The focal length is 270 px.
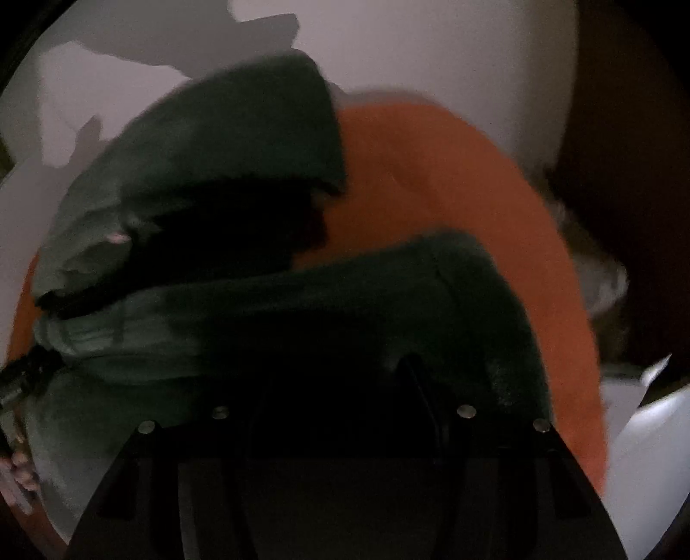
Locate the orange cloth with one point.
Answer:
(453, 181)

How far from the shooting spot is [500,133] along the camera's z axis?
47.3cm

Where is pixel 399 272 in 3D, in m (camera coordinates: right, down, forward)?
(0.033, -0.012, 0.153)

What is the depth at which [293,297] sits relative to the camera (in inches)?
5.65

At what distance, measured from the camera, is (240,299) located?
0.463 feet

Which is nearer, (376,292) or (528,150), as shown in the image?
(376,292)

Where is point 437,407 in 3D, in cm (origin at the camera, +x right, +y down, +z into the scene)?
(3.2, 3.9, 7.9)

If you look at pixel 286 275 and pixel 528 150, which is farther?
pixel 528 150

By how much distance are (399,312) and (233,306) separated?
0.092 m

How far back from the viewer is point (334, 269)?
15.3 centimetres

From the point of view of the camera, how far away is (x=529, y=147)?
47.9 centimetres

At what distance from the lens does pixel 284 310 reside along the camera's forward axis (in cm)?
14.1

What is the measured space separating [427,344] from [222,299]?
11.6 cm

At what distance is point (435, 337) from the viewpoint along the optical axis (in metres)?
0.135

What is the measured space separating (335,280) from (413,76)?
0.514 metres

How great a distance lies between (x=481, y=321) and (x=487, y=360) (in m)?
0.022

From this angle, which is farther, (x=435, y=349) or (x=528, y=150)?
(x=528, y=150)

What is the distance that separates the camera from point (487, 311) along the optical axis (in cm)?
13.6

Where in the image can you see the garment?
(242, 142)
